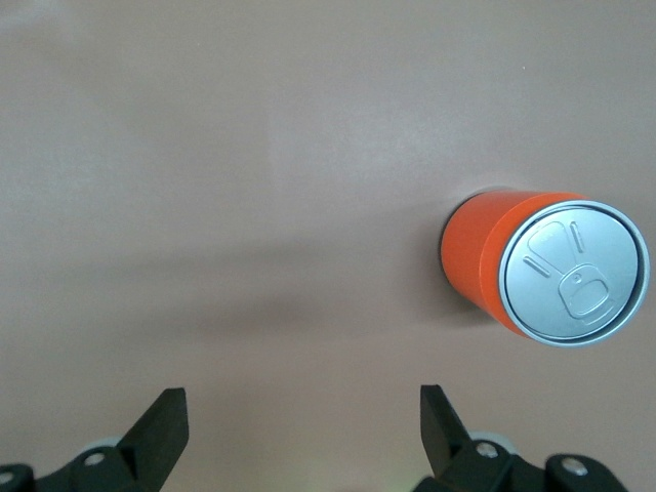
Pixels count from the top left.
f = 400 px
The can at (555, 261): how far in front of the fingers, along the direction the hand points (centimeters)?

About 27.0 centimeters along the axis.

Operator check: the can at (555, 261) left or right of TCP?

Right for the can at (555, 261).

